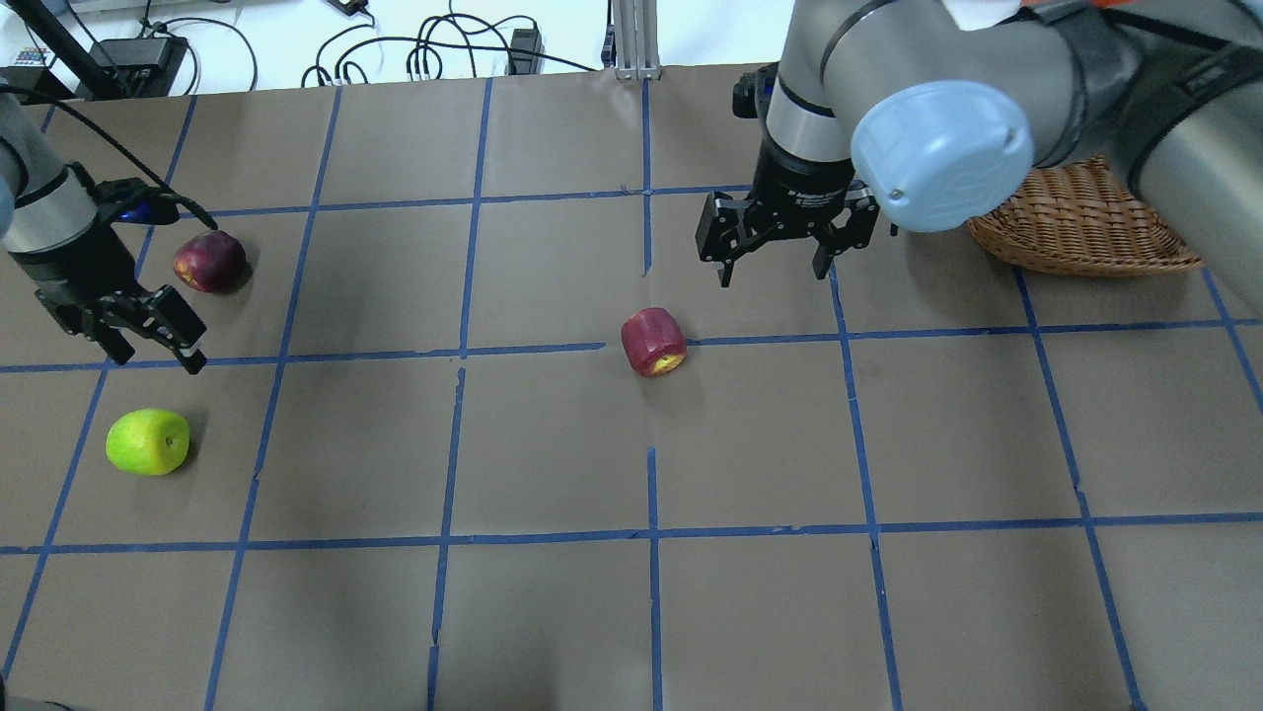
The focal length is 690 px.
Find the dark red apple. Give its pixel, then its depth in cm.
(210, 262), 90.2 cm
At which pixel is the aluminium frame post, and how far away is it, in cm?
(636, 22), 97.4 cm
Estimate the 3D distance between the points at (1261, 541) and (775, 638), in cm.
53.8
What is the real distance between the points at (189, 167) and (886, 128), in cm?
108.1
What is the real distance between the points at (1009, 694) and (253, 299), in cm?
102.8
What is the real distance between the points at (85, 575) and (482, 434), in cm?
48.1
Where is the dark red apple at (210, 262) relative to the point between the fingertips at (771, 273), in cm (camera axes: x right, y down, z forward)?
-68.4, -4.4, 24.8
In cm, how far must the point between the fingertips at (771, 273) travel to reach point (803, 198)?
14.2
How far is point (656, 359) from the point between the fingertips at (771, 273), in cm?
21.5
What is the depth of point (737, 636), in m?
0.738
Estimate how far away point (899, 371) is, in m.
0.853
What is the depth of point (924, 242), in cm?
91.7
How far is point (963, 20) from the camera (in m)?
1.195
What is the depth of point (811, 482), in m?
0.801
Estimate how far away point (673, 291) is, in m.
0.910
